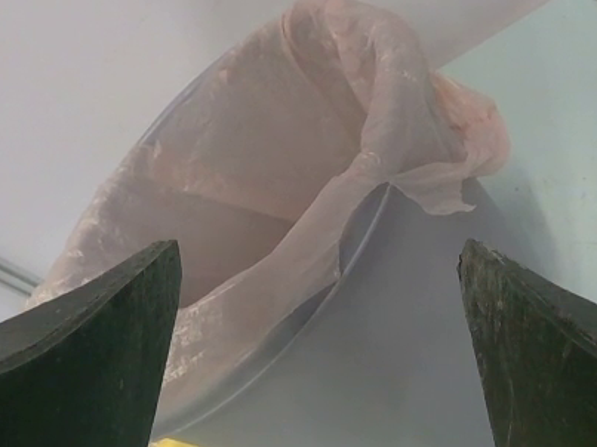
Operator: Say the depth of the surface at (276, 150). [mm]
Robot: 394 millimetres
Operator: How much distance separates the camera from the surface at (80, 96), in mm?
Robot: 744 millimetres
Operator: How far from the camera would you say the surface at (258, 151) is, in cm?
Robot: 39.3 centimetres
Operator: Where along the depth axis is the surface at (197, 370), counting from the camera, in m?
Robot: 0.199 metres
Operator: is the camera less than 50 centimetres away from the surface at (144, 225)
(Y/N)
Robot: Y
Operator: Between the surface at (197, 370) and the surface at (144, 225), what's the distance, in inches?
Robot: 8.1 inches
